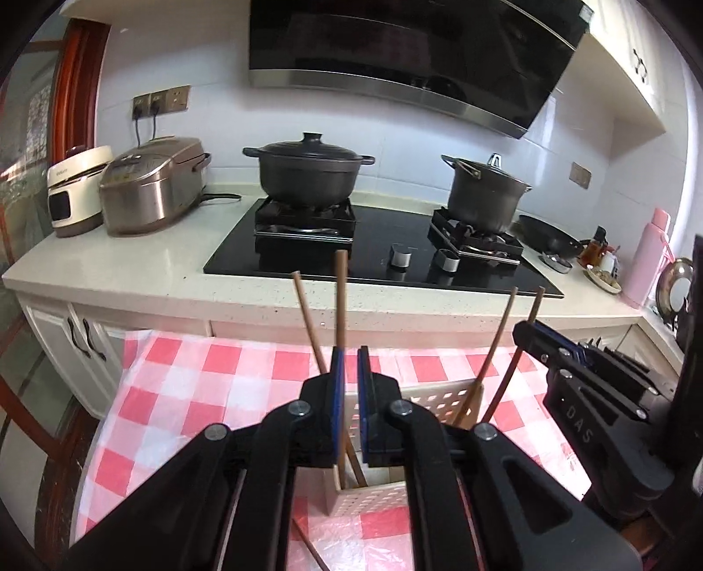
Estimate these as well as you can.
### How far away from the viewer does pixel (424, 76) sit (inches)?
approx. 22 inches

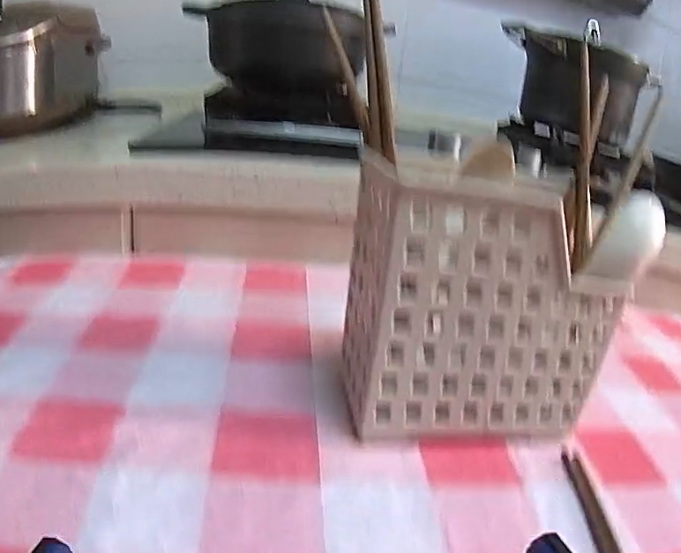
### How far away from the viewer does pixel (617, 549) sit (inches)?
approx. 9 inches

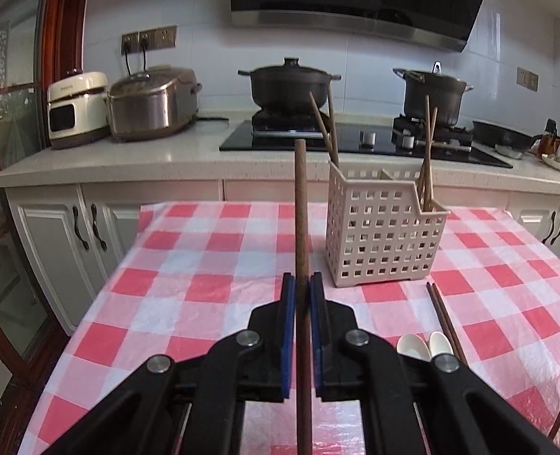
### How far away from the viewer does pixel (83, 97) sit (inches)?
approx. 28 inches

